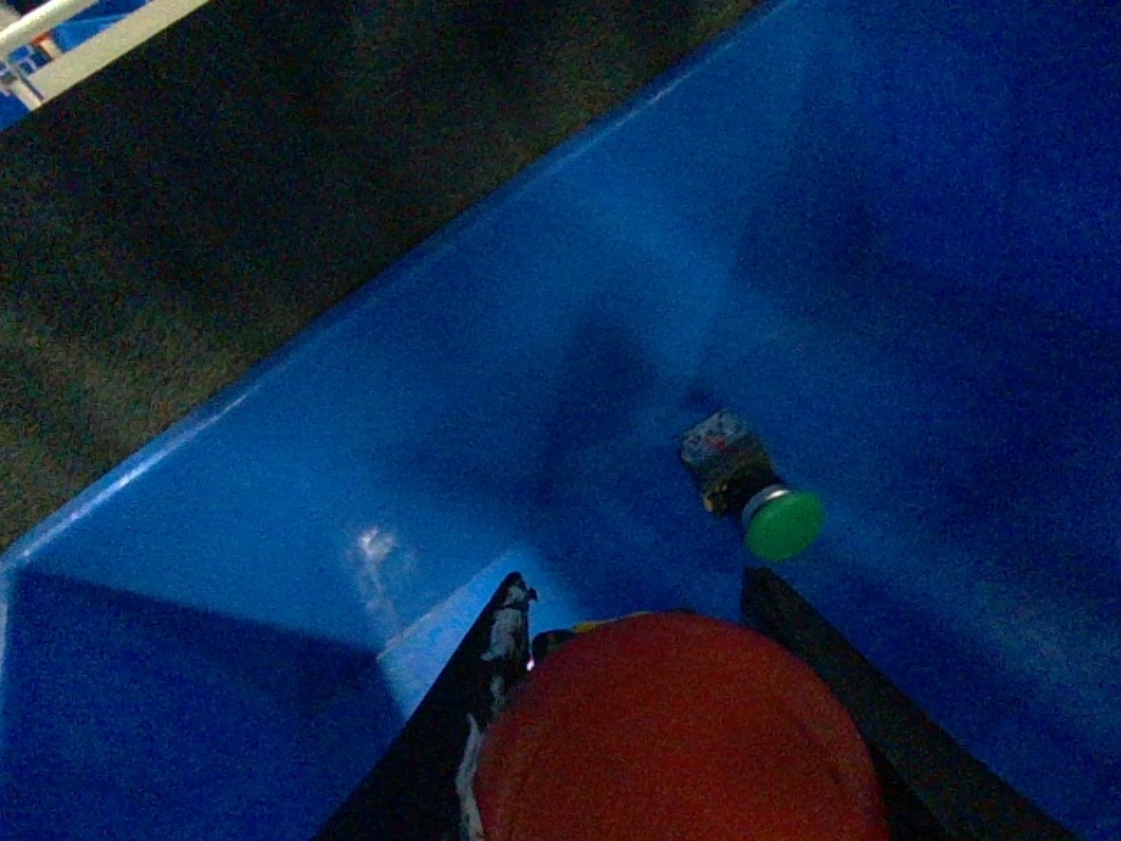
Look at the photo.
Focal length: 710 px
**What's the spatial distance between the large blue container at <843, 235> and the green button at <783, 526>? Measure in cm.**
roughly 20.1 centimeters

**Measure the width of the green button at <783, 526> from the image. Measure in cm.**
roughly 4.0 centimeters

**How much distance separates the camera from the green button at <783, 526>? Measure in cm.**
roughly 31.7 centimeters

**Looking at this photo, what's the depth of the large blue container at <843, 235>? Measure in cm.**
roughly 41.9 centimeters

